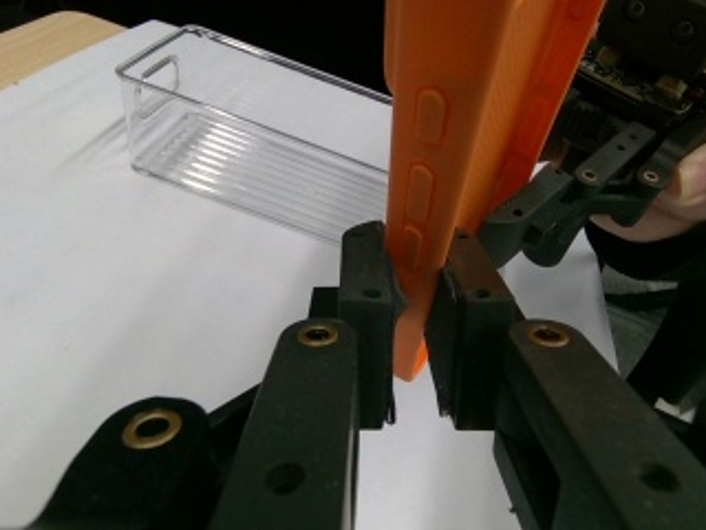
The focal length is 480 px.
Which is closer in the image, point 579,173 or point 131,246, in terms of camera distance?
point 579,173

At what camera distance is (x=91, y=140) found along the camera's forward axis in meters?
0.364

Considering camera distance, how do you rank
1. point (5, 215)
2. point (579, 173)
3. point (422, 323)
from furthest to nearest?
point (5, 215), point (579, 173), point (422, 323)

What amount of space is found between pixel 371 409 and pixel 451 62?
0.057m

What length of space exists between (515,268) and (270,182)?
8.13 inches

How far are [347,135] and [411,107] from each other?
1.310 ft

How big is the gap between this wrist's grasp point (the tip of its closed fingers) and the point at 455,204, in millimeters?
32

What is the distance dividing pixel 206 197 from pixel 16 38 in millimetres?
292

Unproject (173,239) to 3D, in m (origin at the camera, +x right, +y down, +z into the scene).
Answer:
(-0.117, -0.017, 0.318)

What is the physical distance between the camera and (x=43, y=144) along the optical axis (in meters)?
0.349

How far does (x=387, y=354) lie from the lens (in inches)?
3.24

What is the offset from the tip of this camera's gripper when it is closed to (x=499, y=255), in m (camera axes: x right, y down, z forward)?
(0.033, -0.005, 0.043)

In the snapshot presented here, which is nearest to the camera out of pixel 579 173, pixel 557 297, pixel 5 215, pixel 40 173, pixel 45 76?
pixel 579 173

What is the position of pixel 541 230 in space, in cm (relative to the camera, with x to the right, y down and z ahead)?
(6.3, -1.1, 15.8)

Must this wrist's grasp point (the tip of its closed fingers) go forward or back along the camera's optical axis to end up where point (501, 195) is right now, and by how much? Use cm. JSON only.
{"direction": "forward", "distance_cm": 5.7}

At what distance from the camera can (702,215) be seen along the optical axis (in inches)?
8.71

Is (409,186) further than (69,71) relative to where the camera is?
No

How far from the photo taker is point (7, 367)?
0.783ft

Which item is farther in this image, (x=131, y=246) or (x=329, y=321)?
(x=131, y=246)

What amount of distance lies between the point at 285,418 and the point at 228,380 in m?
0.216

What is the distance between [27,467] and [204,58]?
40.6cm

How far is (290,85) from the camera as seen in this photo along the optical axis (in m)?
0.497

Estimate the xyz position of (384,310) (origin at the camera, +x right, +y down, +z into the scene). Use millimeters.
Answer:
(5, 8, 80)

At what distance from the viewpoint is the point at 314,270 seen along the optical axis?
0.329 meters

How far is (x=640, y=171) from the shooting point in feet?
0.526

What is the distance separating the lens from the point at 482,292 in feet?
0.273

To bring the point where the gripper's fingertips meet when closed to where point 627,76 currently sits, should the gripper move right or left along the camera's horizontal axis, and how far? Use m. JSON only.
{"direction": "right", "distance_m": 0.097}
